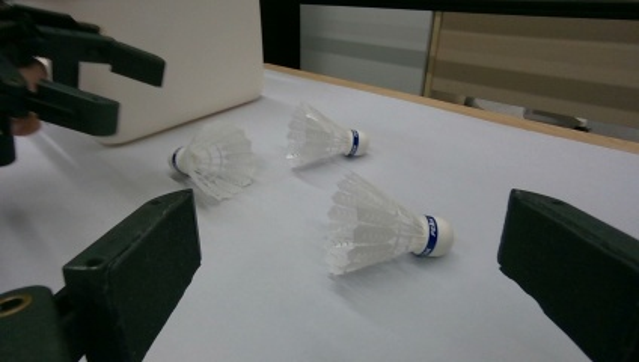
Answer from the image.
The distance from the camera to the spot at (115, 125) is 0.190 m.
The distance from the camera to the white plastic bin at (181, 61) is 0.372 m.
The distance from the camera to the spot at (382, 119) is 0.418 m.
The distance from the camera to the spot at (324, 80) is 0.645 m.
